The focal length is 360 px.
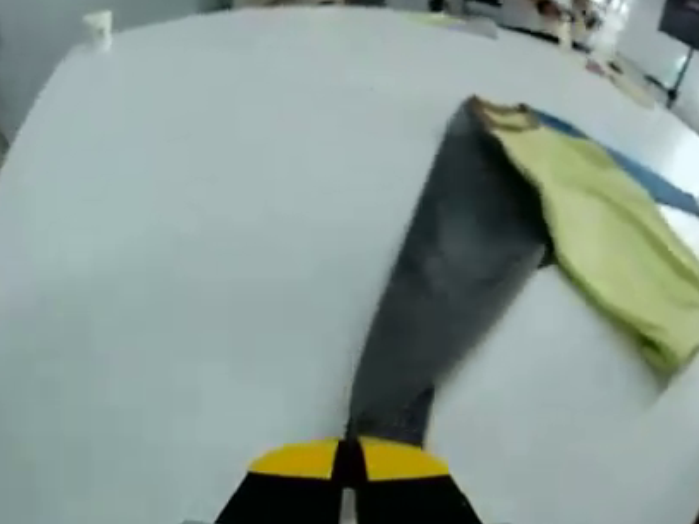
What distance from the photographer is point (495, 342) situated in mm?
228

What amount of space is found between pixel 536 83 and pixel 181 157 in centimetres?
73.5

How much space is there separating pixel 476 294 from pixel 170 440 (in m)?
0.20

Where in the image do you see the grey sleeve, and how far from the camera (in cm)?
(450, 279), 22.5 cm

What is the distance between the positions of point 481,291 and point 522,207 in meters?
0.14

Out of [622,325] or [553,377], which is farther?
[622,325]

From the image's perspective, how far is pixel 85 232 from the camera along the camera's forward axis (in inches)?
9.34

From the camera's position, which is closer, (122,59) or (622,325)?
(622,325)

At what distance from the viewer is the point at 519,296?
0.845 feet

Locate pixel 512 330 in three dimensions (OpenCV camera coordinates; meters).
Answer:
(0.115, 0.047, 0.236)

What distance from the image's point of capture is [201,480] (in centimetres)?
14.9

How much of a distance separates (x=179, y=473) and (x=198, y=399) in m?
0.04

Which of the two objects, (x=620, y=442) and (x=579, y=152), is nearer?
(x=620, y=442)

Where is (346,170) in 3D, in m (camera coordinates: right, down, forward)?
(-0.003, -0.082, 0.322)

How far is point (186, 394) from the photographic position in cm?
17.8

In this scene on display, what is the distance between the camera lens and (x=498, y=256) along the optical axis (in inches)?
10.45

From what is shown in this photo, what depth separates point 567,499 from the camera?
6.29 inches

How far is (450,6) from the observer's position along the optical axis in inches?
79.72
